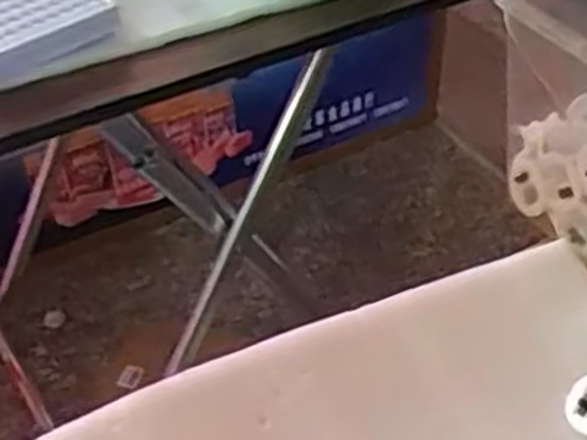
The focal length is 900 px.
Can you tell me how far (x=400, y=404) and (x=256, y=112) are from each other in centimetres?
118.3

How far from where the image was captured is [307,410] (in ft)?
1.339

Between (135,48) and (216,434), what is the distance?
0.414m

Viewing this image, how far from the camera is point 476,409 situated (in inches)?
16.37

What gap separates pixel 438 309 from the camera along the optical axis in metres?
0.449

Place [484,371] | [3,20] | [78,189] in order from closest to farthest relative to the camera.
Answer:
[484,371], [3,20], [78,189]

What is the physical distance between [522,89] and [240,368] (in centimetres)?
22.7

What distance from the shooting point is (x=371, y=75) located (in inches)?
63.93

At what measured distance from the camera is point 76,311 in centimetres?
151.2

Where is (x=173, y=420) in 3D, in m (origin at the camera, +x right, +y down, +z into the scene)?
(-0.054, 0.091, 0.399)

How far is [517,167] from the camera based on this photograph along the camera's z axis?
524 mm

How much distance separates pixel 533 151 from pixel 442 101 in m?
1.502

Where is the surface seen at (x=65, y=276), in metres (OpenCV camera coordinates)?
(-0.381, 0.099, 1.530)

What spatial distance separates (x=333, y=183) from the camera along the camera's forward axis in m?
1.701

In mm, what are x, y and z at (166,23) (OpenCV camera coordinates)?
(-98, -151, 739)

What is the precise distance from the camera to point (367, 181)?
171.2cm

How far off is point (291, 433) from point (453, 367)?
89 mm

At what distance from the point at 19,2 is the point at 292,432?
1.545 feet

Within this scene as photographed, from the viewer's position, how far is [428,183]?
1.718m

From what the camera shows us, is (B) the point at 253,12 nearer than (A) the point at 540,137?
No

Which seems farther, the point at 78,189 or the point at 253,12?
the point at 78,189

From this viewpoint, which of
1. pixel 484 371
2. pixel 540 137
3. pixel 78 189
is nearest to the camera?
pixel 484 371

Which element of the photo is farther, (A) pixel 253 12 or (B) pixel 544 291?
(A) pixel 253 12
